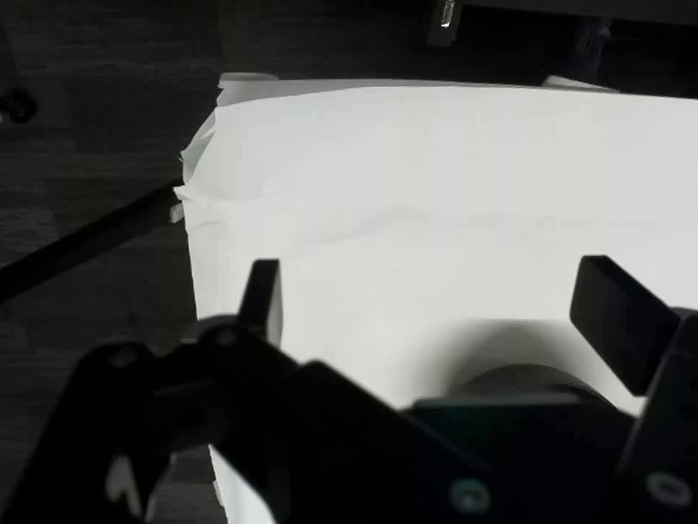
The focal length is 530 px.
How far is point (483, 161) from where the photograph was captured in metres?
0.450

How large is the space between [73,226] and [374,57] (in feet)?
2.828

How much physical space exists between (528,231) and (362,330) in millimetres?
175

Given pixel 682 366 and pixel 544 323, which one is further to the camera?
pixel 544 323

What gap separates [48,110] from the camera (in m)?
1.261

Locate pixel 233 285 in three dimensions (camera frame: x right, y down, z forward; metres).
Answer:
(-0.107, 0.022, 0.491)

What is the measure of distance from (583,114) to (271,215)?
27.4 centimetres

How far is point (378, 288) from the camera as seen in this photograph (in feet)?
1.616

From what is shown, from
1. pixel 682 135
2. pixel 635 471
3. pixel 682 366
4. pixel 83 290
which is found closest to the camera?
pixel 635 471

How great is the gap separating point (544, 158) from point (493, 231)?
7.4cm

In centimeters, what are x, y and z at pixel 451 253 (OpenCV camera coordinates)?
(9.2, -0.7, 47.6)

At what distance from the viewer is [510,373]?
48.1 centimetres

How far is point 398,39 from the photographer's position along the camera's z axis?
3.753 ft

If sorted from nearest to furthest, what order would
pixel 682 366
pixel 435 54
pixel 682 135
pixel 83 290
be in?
pixel 682 366 < pixel 682 135 < pixel 435 54 < pixel 83 290

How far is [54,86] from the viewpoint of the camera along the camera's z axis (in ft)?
4.074

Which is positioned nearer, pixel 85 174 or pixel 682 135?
pixel 682 135

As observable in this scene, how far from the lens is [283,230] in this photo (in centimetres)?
48.3

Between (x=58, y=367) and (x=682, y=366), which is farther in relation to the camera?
(x=58, y=367)

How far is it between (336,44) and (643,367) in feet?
3.770

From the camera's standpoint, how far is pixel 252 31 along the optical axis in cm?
116.3

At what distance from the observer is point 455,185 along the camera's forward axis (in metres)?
0.458

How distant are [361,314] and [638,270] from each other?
9.64 inches

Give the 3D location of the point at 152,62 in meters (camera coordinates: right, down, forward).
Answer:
(-0.443, -0.448, 1.204)
